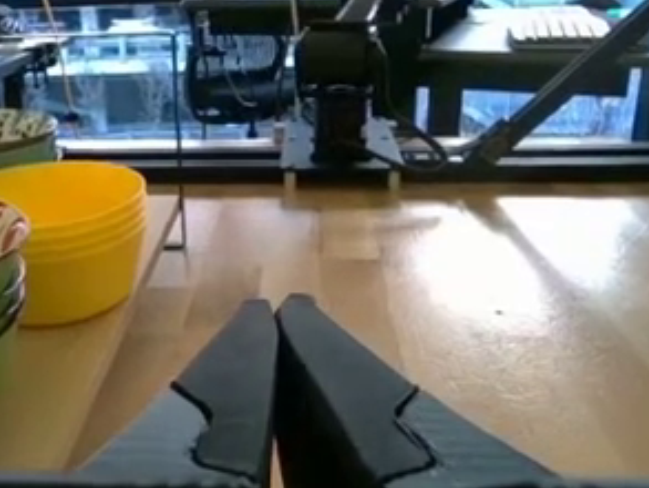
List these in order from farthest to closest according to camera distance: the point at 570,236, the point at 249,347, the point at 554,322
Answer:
the point at 570,236, the point at 554,322, the point at 249,347

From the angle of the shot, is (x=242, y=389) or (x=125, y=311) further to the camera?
(x=125, y=311)

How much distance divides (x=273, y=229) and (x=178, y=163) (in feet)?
0.532

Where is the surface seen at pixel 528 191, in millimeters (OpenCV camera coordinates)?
(195, -52, 742)

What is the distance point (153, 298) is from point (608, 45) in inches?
19.60

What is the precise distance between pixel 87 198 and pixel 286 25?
0.845 meters

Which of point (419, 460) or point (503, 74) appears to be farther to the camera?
point (503, 74)

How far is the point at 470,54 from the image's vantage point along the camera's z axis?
43.74 inches

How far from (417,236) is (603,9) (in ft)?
3.270

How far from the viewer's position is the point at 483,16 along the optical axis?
4.662ft

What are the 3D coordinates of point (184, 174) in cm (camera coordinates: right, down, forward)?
(-15.0, -7.4, 75.0)

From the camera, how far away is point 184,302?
515 millimetres

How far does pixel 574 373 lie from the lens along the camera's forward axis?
1.479ft

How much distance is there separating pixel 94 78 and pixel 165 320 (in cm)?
284.5

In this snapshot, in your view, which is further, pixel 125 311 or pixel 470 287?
pixel 470 287

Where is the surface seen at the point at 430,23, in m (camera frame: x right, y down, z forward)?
(0.175, -0.373, 1.236)

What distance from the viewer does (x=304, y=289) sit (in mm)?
538

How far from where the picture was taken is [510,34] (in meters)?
1.176

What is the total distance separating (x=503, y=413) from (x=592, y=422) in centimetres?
4.4

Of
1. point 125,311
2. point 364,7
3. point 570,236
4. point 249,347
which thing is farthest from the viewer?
point 364,7

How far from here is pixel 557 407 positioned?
41.9 centimetres

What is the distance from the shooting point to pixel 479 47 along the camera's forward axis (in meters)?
1.132

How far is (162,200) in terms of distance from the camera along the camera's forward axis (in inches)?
23.16
